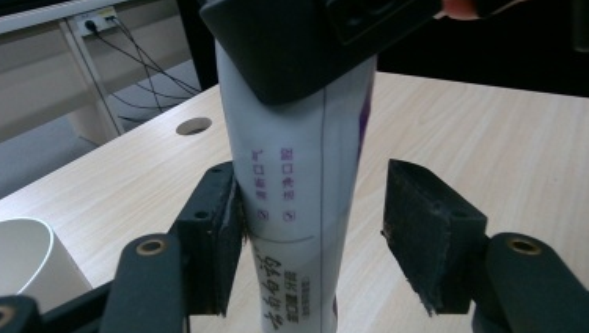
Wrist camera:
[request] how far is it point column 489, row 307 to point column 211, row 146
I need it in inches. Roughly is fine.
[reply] 15 in.
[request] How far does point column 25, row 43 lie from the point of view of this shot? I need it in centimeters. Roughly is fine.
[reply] 121 cm.
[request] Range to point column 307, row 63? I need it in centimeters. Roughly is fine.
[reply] 7 cm.
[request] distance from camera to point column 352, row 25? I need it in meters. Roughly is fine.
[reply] 0.06 m.
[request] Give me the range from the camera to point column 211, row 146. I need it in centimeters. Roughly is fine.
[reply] 41 cm.
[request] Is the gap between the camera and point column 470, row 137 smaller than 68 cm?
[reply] Yep.
